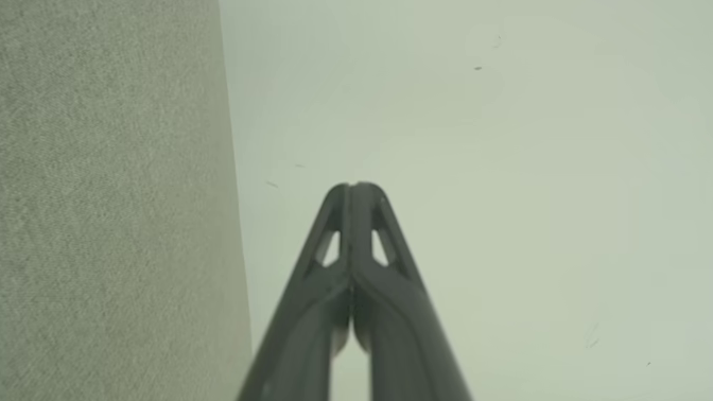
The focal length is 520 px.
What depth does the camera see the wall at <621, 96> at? 22.2 inches.
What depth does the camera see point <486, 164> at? 24.8 inches.
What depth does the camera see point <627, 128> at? 23.0 inches.
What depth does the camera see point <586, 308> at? 29.0 inches.
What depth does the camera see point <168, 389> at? 11.7 inches.
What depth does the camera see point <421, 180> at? 25.6 inches.
